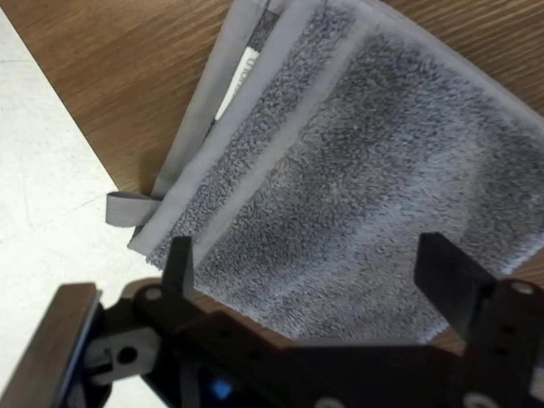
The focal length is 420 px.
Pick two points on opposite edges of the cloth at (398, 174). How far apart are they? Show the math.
Real size ≈ 15.8 cm
Opposite edges: (291, 337), (471, 64)
Apparent size = √((471 - 291)² + (337 - 64)²) = 327 px
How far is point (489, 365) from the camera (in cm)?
7.9
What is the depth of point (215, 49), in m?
0.198
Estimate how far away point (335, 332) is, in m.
0.225
